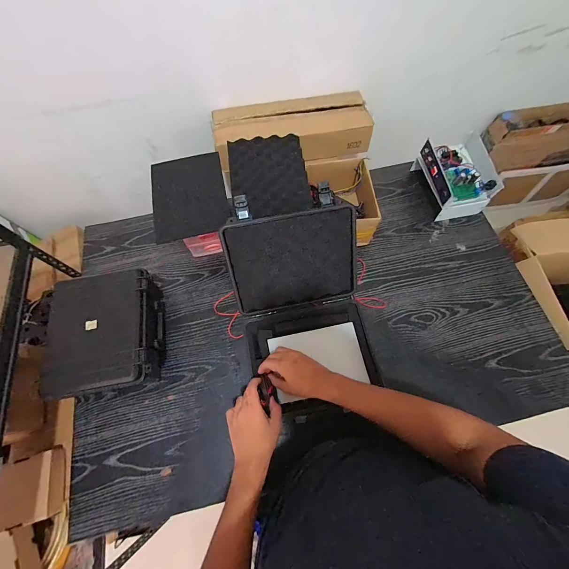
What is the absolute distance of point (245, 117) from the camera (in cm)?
100.6

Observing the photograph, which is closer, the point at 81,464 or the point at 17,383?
the point at 81,464

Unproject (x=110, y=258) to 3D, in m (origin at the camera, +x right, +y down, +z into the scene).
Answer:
(-0.504, -0.075, 0.802)

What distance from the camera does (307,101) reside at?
1.062 meters

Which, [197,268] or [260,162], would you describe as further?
[197,268]

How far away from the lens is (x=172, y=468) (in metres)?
0.616

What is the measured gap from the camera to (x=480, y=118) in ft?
4.435

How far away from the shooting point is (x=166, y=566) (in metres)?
1.296

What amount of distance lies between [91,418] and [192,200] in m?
0.572

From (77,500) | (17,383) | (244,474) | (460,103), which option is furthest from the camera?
(460,103)

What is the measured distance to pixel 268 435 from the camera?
1.628 ft

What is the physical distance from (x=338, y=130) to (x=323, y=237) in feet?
2.084

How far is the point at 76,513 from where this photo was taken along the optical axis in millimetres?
580

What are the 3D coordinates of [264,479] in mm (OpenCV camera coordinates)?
(-34, 326, 464)

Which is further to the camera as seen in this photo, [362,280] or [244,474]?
[362,280]

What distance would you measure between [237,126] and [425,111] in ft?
3.705

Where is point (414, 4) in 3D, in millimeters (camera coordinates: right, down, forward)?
(624, -1347, 1333)

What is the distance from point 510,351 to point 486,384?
0.114m

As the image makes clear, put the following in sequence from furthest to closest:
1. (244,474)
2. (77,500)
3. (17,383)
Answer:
(17,383)
(77,500)
(244,474)

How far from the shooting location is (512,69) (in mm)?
1156

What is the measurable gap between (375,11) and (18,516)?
2370 mm

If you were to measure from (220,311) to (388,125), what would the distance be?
1614mm

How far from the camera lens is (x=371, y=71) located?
1569 millimetres
